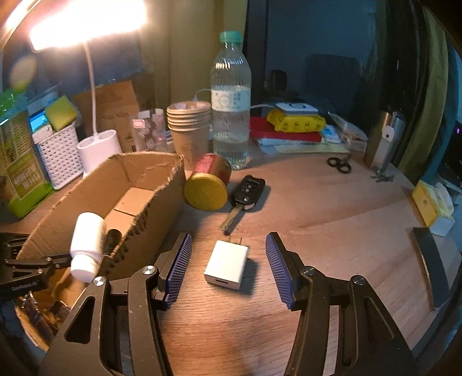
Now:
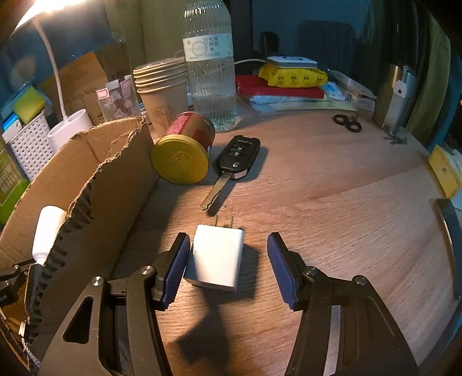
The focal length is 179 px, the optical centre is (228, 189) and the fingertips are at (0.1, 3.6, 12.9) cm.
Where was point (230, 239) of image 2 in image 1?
[239, 252]
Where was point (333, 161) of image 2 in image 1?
[322, 198]
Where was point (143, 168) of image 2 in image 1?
[176, 196]
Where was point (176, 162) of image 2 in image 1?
[202, 193]
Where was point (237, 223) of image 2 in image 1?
[245, 241]
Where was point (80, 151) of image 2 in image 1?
[114, 169]
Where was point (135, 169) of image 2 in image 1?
[174, 196]
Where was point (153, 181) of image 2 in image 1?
[182, 206]
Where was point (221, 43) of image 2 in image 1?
[242, 98]
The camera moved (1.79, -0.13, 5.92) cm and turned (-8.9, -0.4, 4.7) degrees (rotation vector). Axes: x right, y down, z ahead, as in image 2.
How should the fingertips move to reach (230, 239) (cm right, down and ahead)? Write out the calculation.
Same point in image 1: (239, 252)
Lens distortion: too large to triangulate
Depth: about 11.0 cm
Right of the camera = (x - centre x) * depth / focal length = (230 - 228) * 11.0 / 179 = 0.1 cm
Down from the camera = (y - centre y) * depth / focal length = (239 - 189) * 11.0 / 179 = 3.1 cm
From the fingertips = (right, down, depth) - fingertips = (0.1, 3.1, 11.0) - (0.1, 3.6, 12.9) = (0.0, -0.5, -1.9) cm
If I closed now, would that point be between the fingertips? yes
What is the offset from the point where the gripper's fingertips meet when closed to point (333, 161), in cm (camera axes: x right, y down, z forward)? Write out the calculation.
Same point in image 1: (322, 198)
Lens distortion: too large to triangulate
Depth: about 19.6 cm
Right of the camera: about 13.3 cm
Down from the camera: about -3.5 cm
From the fingertips = (right, down, depth) - fingertips = (13.3, -3.5, 19.6) - (0.1, 3.6, 12.9) = (13.2, -7.1, 6.7) cm
If I closed now, would that point be between the fingertips? no
